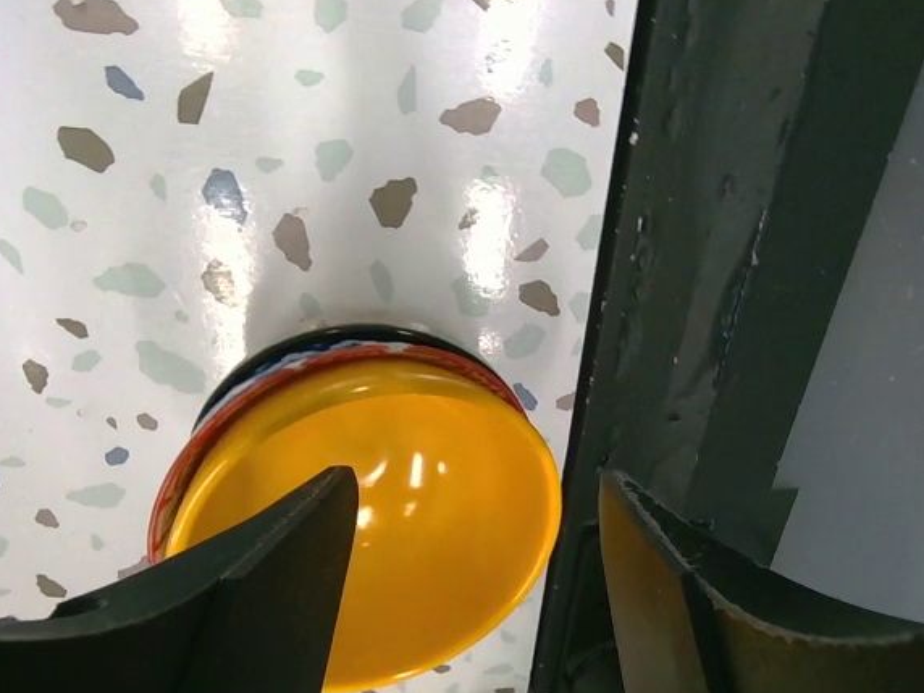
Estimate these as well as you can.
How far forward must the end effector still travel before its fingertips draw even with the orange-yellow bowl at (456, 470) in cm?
around 4.6 cm
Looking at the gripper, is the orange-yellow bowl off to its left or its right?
left
